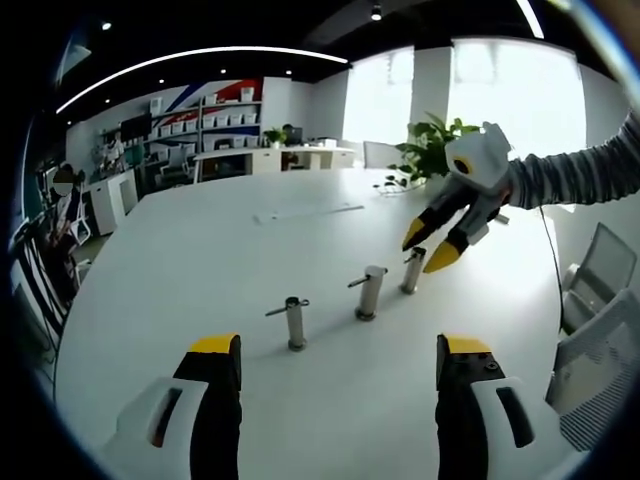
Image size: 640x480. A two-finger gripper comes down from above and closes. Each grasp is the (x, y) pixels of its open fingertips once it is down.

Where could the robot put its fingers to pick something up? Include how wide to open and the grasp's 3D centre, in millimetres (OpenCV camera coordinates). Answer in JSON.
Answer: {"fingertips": [[394, 273], [425, 261]], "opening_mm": 66, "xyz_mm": [106, 31, 276]}

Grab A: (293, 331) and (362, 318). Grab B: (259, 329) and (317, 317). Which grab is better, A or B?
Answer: B

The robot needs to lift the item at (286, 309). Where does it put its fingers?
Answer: [[262, 332], [316, 319]]

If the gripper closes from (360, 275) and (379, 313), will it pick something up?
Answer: Yes

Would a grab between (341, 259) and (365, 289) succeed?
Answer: No

